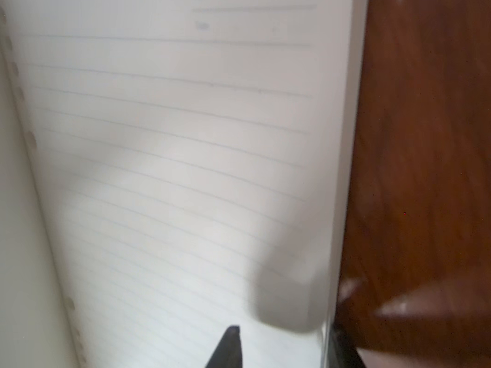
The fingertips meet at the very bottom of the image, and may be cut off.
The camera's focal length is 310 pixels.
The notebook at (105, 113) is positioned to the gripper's left.
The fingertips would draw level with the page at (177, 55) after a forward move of 30 mm.
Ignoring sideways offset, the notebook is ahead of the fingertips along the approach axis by 42 mm.
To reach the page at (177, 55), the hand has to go left.
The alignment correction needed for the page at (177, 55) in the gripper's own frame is 33 mm to the left and 75 mm up.
